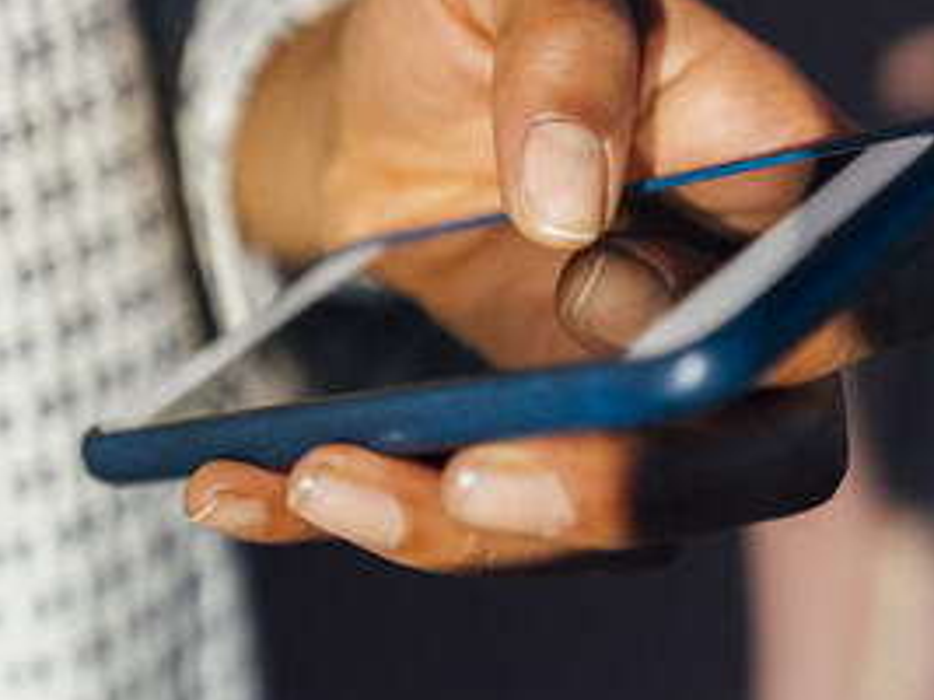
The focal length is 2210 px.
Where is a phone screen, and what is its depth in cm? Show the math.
Position in the image: (536, 288)
Opposite edges: (159, 393), (928, 141)
Apparent size = √((928 − 159)² + (393 − 141)²) = 809 px
True size ≈ 13.0 cm
Distance = focal length × true size / apparent size = 2210 × 13.0 / 809 = 35.5 cm
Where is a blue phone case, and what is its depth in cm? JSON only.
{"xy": [568, 386], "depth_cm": 28.0}
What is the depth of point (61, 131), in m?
0.368
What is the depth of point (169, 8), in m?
0.441
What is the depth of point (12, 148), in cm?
36.0
